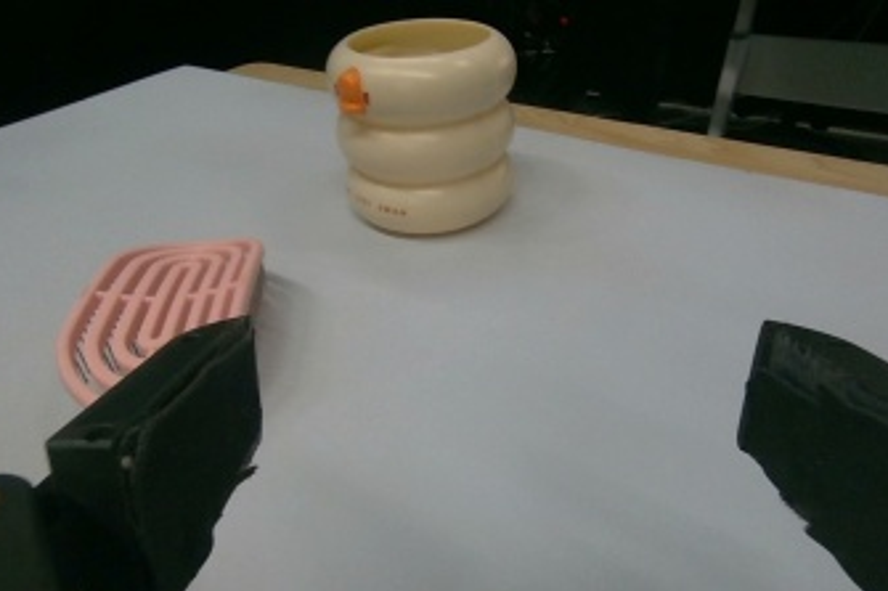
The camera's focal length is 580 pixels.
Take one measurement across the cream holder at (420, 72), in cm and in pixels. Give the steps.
Real span ≈ 9.4 cm
Opposite edges: (340, 125), (512, 125)
Apparent span = 512 - 340 = 172 px
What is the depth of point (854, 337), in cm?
25.1
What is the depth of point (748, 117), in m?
1.693
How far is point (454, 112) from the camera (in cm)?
29.3
